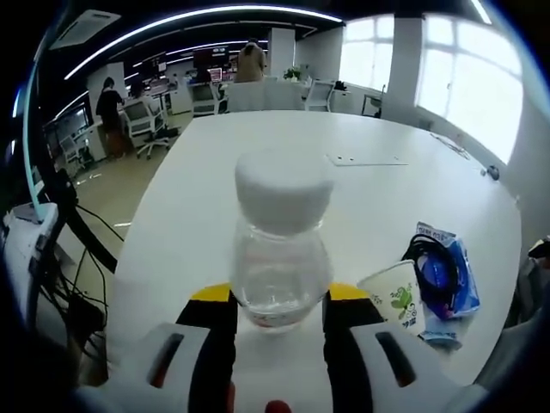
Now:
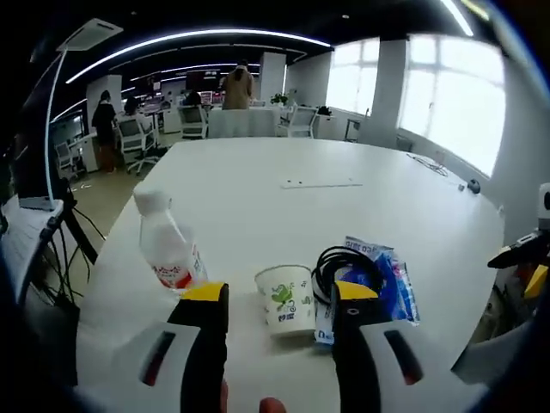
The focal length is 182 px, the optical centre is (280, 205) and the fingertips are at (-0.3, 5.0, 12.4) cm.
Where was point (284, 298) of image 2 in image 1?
[405, 303]
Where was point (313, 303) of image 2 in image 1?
[421, 302]
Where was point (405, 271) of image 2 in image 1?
[466, 258]
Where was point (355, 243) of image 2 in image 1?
[426, 230]
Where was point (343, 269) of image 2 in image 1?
[422, 259]
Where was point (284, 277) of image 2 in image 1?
[400, 278]
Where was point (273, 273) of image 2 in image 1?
[388, 275]
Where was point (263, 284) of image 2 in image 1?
[378, 289]
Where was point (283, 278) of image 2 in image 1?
[399, 280]
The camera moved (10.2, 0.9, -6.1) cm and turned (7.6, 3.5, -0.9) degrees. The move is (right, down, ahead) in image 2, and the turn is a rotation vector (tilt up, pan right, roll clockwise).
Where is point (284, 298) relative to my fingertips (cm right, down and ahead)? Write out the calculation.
Match in image 1: (405, 303)
Lens distortion: too large to triangulate
Depth ≈ 17.4 cm
Right of the camera ≈ 0.4 cm
Down from the camera ≈ 9.9 cm
From the fingertips = (right, down, depth) − fingertips = (0.4, 9.9, 17.4) − (-0.3, 5.0, 12.4) = (0.7, 4.9, 5.0) cm
Is that point where the fingertips would close? no
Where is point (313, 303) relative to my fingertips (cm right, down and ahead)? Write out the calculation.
Match in image 1: (421, 302)
Lens distortion: too large to triangulate
Depth ≈ 18.5 cm
Right of the camera ≈ 3.8 cm
Down from the camera ≈ 11.3 cm
From the fingertips = (right, down, depth) − fingertips = (3.8, 11.3, 18.5) − (-0.3, 5.0, 12.4) = (4.1, 6.3, 6.1) cm
Is that point where the fingertips would close? no
